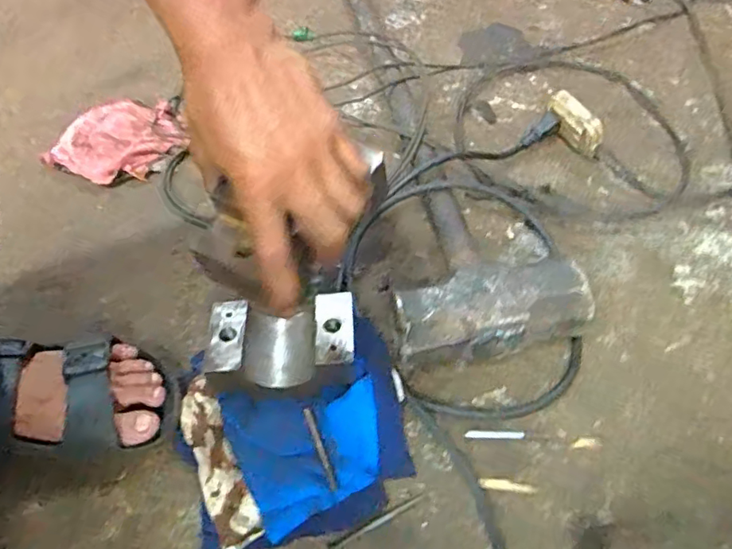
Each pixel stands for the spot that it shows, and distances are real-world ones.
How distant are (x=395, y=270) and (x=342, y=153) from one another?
26.9 cm

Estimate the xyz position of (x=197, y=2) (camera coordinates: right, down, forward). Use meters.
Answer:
(-0.086, -0.140, 0.273)

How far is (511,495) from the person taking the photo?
0.43m

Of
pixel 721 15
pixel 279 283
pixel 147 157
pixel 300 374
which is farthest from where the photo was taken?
pixel 721 15

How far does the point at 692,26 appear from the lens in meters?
0.83

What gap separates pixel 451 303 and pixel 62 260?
0.44 metres

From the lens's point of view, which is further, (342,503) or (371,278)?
(371,278)

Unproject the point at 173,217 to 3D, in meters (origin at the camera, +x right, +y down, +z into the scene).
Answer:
(-0.226, -0.067, 0.621)

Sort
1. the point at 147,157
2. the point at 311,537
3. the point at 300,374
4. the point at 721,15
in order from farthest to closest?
the point at 721,15, the point at 147,157, the point at 300,374, the point at 311,537

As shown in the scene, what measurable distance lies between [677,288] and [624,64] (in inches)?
15.60

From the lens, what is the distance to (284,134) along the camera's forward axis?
295 millimetres

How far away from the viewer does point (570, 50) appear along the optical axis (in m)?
0.79

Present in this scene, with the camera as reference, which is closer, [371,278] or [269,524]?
[269,524]

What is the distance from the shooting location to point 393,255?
0.60 m

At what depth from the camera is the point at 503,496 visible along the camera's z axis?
43.2 cm

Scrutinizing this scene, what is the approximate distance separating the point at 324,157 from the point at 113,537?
0.35 meters

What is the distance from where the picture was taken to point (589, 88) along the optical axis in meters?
0.74

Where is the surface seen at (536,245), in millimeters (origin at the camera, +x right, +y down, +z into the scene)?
(189, -32, 586)

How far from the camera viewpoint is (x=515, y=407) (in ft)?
1.56

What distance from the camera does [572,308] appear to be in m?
0.47

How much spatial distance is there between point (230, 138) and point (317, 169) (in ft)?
0.17

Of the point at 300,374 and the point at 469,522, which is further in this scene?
the point at 300,374

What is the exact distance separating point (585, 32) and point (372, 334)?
628 millimetres
